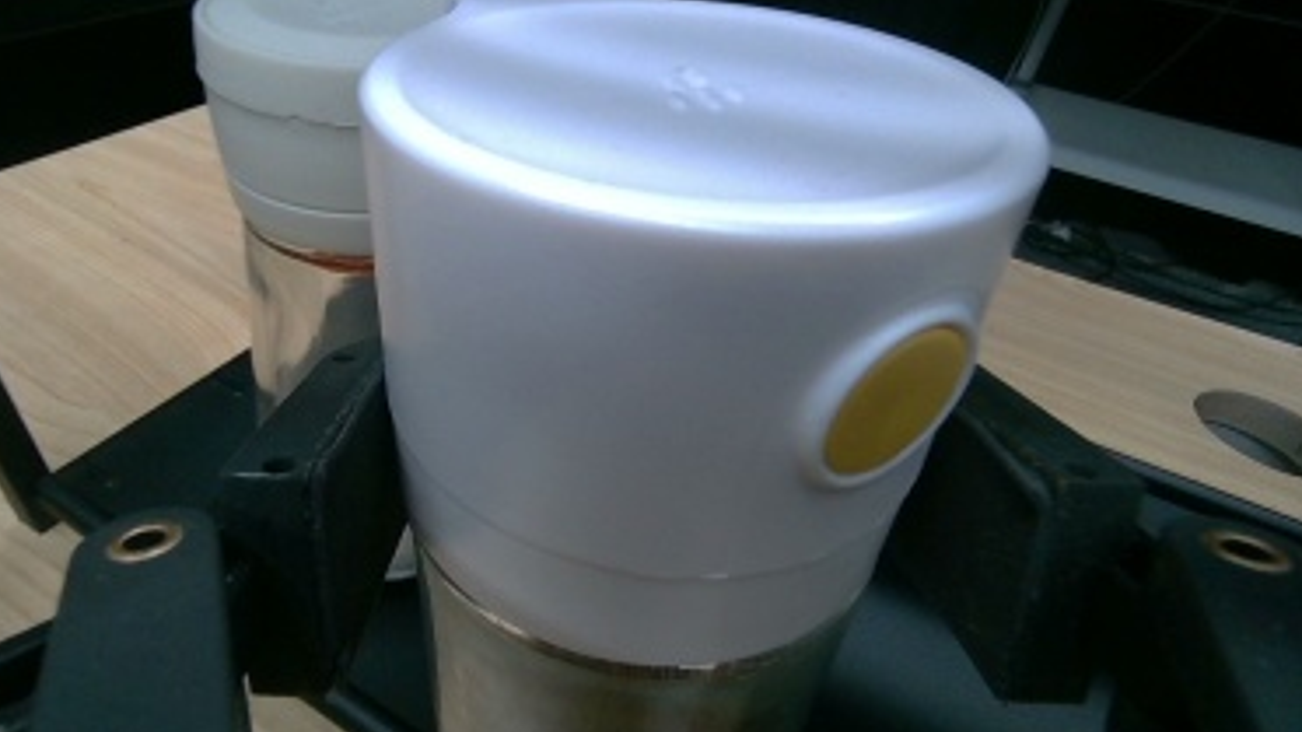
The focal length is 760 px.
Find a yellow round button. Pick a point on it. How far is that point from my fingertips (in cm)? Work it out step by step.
Where the fingertips would meet: at (633, 376), depth: about 11.2 cm
Yellow round button: at (897, 401), depth: about 4.9 cm
Ahead = object depth - fingertip depth = 4.9 - 11.2 = -6.3 cm
Right of the fingertips: about 1.2 cm
Down from the fingertips: about -0.2 cm
Distance = sqrt(ahead^2 + right^2 + down^2) = sqrt((-6.3)^2 + 1.2^2 + (-0.2)^2) = 6.4 cm
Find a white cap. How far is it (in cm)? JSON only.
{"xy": [292, 26], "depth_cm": 12.3}
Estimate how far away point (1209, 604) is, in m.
0.05
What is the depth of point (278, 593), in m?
0.07
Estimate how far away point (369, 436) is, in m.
0.08
